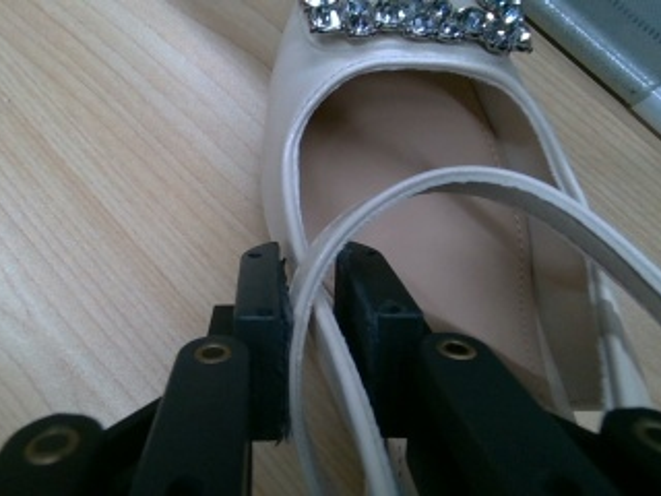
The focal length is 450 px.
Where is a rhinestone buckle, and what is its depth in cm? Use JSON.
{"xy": [490, 25], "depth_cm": 9.1}
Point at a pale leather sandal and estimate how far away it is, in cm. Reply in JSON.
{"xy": [395, 108], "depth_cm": 14.6}
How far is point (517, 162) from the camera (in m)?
0.127
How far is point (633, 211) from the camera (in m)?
0.144
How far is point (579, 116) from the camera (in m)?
0.149
